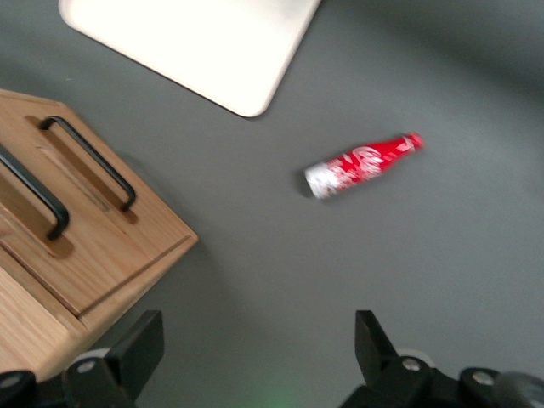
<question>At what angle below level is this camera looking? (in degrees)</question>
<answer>79</answer>
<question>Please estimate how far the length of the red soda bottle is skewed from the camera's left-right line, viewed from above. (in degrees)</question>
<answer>24</answer>
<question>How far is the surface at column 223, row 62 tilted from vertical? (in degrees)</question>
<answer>90</answer>
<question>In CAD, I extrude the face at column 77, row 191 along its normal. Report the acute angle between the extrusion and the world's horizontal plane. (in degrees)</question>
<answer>0</answer>
